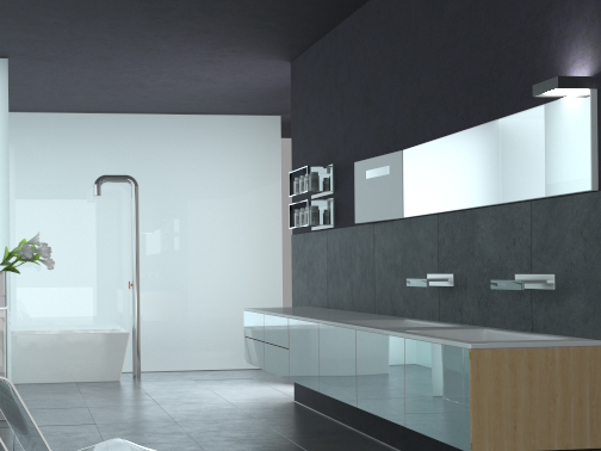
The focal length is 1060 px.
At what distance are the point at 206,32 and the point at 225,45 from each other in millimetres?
645

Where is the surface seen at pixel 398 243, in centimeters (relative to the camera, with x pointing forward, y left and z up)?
(855, -78, -15)

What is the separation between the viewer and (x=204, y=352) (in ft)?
50.7

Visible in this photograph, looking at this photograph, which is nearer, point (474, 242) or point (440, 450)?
point (474, 242)

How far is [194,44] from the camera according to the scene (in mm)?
10877

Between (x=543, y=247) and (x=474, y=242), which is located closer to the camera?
(x=543, y=247)

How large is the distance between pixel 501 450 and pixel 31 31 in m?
6.56

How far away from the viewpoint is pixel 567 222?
19.7ft

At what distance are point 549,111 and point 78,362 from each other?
9124 mm

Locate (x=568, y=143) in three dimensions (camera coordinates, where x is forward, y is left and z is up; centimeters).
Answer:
(596, -145, 44)

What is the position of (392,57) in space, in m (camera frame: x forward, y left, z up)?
(8.76, -0.74, 1.35)

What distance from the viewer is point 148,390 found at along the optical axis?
12847mm

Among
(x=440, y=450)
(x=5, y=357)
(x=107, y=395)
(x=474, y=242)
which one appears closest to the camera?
(x=474, y=242)

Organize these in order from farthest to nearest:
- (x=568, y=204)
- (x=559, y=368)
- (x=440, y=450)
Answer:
1. (x=440, y=450)
2. (x=568, y=204)
3. (x=559, y=368)

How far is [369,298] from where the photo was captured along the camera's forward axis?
9.26 m

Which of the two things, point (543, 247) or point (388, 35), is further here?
point (388, 35)

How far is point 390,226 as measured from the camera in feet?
28.7

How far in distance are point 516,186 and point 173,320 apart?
31.1ft

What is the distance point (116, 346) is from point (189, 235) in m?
2.27

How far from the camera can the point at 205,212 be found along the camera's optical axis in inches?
612

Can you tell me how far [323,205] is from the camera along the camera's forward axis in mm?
10324

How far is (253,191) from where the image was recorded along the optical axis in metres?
15.7

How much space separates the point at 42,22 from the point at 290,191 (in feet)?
9.96
